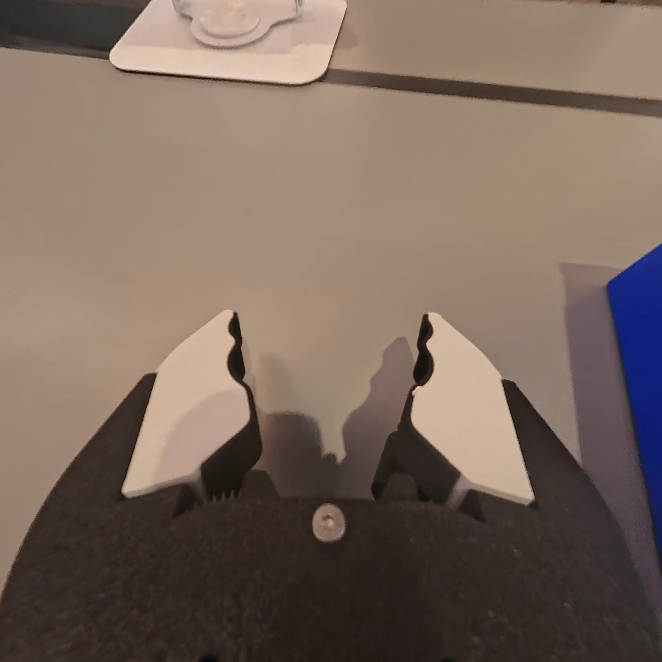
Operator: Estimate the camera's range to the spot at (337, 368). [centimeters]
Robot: Depth: 16.6 cm.
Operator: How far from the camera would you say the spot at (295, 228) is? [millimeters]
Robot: 204 mm from the camera.
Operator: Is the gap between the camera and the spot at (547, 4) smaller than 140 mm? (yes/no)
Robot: No.
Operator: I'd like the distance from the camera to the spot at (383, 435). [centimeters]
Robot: Depth: 15.2 cm.
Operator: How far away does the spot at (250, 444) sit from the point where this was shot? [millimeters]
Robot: Around 72 mm.
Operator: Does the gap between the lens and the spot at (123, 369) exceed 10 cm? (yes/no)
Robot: Yes.
